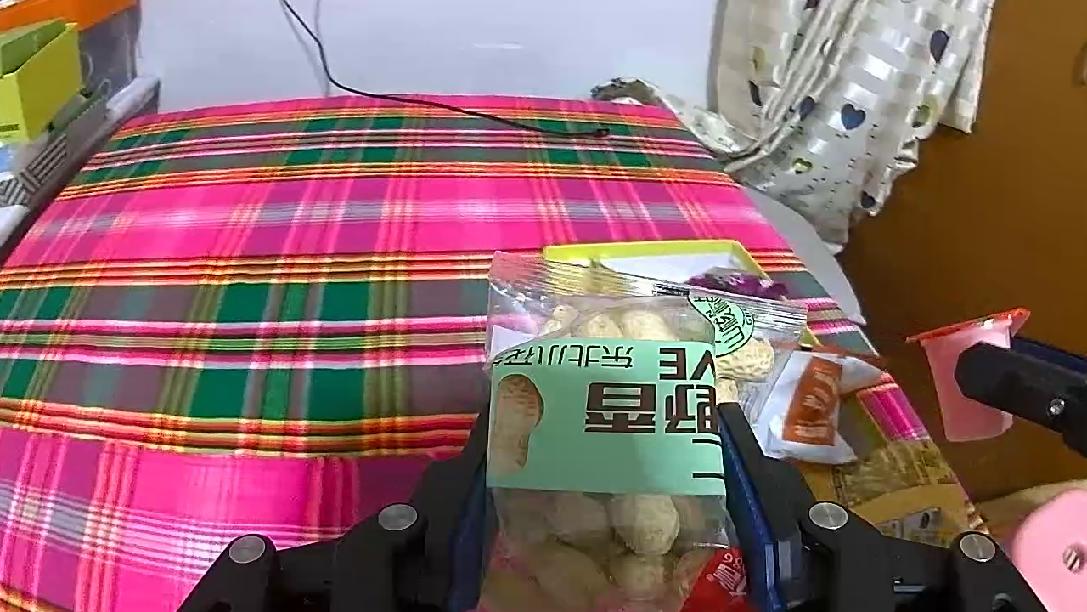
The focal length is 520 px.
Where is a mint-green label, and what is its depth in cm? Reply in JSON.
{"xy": [621, 416], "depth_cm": 10.0}
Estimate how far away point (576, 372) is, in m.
0.107
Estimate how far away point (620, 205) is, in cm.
46.4
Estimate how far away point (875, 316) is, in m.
1.072
